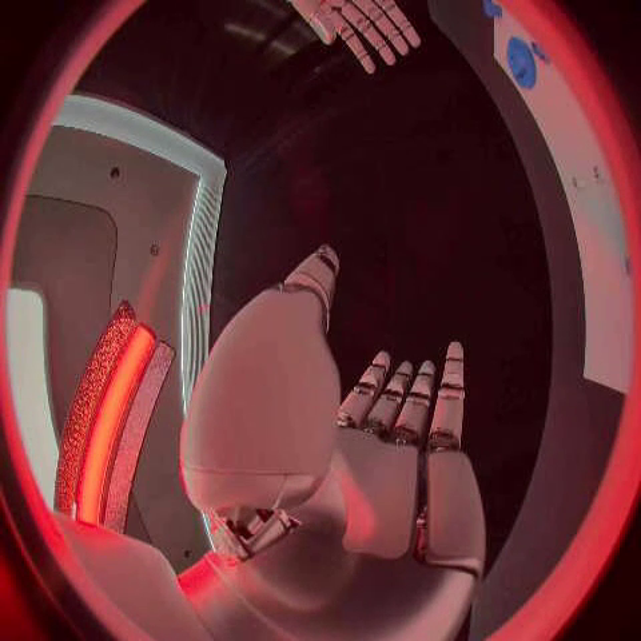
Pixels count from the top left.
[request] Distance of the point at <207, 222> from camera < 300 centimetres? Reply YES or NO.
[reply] YES
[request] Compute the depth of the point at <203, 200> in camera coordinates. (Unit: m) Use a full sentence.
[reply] Relative to the camera, the point at <203, 200> sits at a depth of 1.269 metres.
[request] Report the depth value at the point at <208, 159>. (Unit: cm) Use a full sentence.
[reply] Along the camera's viewing axis, the point at <208, 159> is 128.2 centimetres out.
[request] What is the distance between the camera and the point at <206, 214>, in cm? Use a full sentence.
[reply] The point at <206, 214> appears at a camera distance of 127.7 centimetres.
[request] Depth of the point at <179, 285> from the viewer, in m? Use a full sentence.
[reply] The point at <179, 285> lies at roughly 1.180 metres from the camera.
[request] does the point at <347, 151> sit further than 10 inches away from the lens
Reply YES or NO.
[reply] YES
